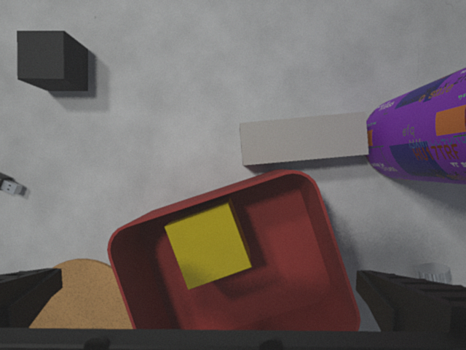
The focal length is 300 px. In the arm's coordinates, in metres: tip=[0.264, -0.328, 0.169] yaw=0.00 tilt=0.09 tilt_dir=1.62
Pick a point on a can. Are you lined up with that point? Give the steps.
Can: at (421, 133)
Where the gripper would land: (222, 226)
Error right in the picture: about 0.112 m
Error up in the picture: about 0.060 m
Picture right, in the arm's axes = (cos(yaw), sin(yaw)) = (cos(0.00), sin(0.00)) = (1.000, 0.000)
Picture up, in the arm's axes = (-sin(yaw), cos(yaw)) = (0.000, 1.000)
Move = error right * picture right + error up * picture up = 0.112 * (1.000, 0.000) + 0.060 * (0.000, 1.000) = (0.112, 0.060) m
Goal = tip + move = (0.264, -0.328) + (0.112, 0.060) = (0.376, -0.268) m
Distance to move = sqrt(0.112^2 + 0.060^2) = 0.127 m
Lined up (within 0.02 m)? 0.127 >= 0.02, so no
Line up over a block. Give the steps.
Block: at (209, 243)
Where the gripper would land: (222, 226)
Error right in the picture: about -0.009 m
Error up in the picture: about -0.011 m
Picture right, in the arm's axes = (cos(yaw), sin(yaw)) = (cos(0.00), sin(0.00)) = (1.000, 0.000)
Picture up, in the arm's axes = (-sin(yaw), cos(yaw)) = (0.000, 1.000)
Move = error right * picture right + error up * picture up = -0.009 * (1.000, 0.000) + (-0.011) * (0.000, 1.000) = (-0.009, -0.011) m
Goal = tip + move = (0.264, -0.328) + (-0.009, -0.011) = (0.255, -0.339) m
Distance to move = sqrt((-0.009)^2 + (-0.011)^2) = 0.014 m
Lined up before the move (within 0.02 m)? 0.014 < 0.02, so yes
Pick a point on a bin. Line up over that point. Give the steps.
Bin: at (257, 295)
Where the gripper would land: (222, 226)
Error right in the picture: about 0.027 m
Error up in the picture: about -0.068 m
Picture right, in the arm's axes = (cos(yaw), sin(yaw)) = (cos(0.00), sin(0.00)) = (1.000, 0.000)
Picture up, in the arm's axes = (-sin(yaw), cos(yaw)) = (0.000, 1.000)
Move = error right * picture right + error up * picture up = 0.027 * (1.000, 0.000) + (-0.068) * (0.000, 1.000) = (0.027, -0.068) m
Goal = tip + move = (0.264, -0.328) + (0.027, -0.068) = (0.291, -0.396) m
Distance to move = sqrt(0.027^2 + (-0.068)^2) = 0.073 m
Lined up before the move (within 0.02 m)? 0.073 >= 0.02, so no
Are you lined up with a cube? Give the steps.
Cube: at (52, 60)
Where the gripper would land: (222, 226)
Error right in the picture: about -0.125 m
Error up in the picture: about 0.117 m
Picture right, in the arm's axes = (cos(yaw), sin(yaw)) = (cos(0.00), sin(0.00)) = (1.000, 0.000)
Picture up, in the arm's axes = (-sin(yaw), cos(yaw)) = (0.000, 1.000)
Move = error right * picture right + error up * picture up = -0.125 * (1.000, 0.000) + 0.117 * (0.000, 1.000) = (-0.125, 0.117) m
Goal = tip + move = (0.264, -0.328) + (-0.125, 0.117) = (0.139, -0.211) m
Distance to move = sqrt((-0.125)^2 + 0.117^2) = 0.171 m
Lined up (within 0.02 m)? 0.171 >= 0.02, so no
